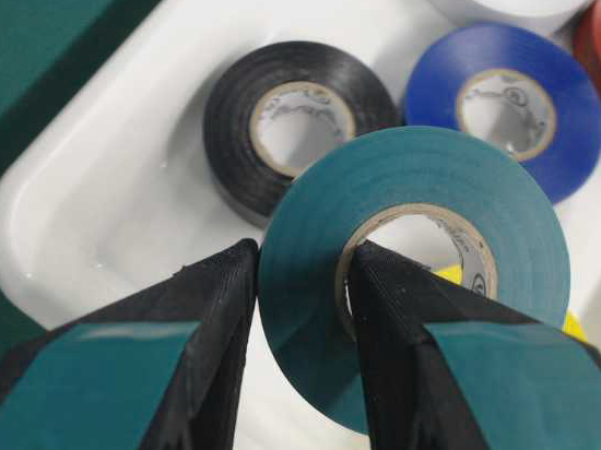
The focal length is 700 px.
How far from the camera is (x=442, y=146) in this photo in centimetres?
14.2

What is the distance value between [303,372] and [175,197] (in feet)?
0.42

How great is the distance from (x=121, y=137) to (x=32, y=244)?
48 mm

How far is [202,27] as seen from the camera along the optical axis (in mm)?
249

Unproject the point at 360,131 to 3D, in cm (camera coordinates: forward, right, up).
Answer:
(25.1, 2.1, 3.4)

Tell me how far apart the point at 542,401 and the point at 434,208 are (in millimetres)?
71

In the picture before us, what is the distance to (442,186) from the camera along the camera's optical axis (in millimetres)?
142

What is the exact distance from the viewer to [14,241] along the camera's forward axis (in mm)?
205

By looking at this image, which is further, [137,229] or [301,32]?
[301,32]

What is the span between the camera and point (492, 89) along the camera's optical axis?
265 mm

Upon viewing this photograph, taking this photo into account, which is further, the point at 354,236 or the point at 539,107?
the point at 539,107

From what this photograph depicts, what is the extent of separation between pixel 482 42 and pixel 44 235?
175 millimetres

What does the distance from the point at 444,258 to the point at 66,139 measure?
0.14 meters

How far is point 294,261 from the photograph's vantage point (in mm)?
144

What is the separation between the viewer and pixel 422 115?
25.6cm

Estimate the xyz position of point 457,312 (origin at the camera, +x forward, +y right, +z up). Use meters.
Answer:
(0.102, 0.023, -0.013)

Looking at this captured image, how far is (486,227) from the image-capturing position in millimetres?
142

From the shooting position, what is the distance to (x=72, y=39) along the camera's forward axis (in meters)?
0.27

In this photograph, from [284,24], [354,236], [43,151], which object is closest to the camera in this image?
[354,236]

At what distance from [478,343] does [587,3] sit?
9.48 inches

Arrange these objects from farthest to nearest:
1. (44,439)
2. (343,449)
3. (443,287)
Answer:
(343,449) > (443,287) > (44,439)

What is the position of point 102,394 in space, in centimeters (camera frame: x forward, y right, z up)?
(8.8, -2.5, -2.2)

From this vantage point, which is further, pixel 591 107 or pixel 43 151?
pixel 591 107
